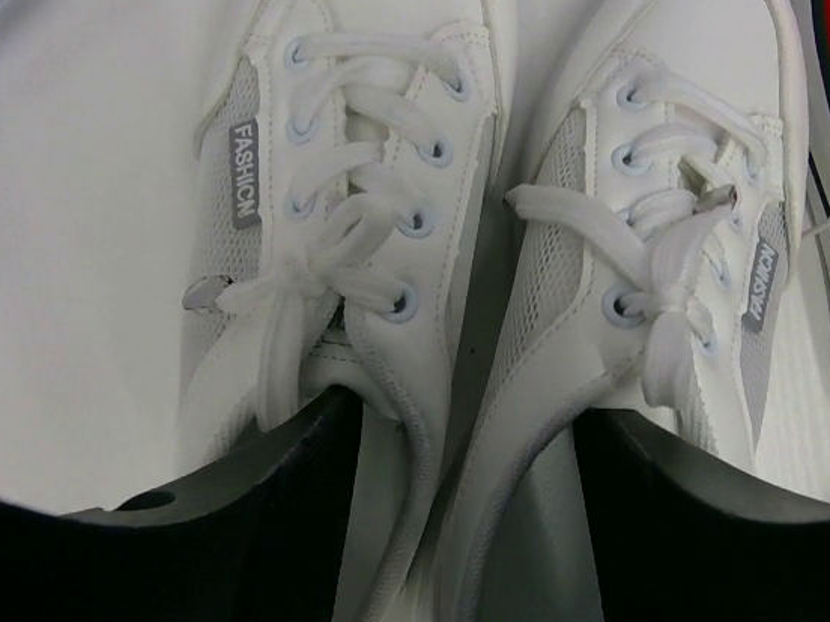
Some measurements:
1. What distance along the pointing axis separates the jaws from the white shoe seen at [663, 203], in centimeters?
2 cm
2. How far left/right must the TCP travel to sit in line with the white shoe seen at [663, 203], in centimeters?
Right by 4 cm
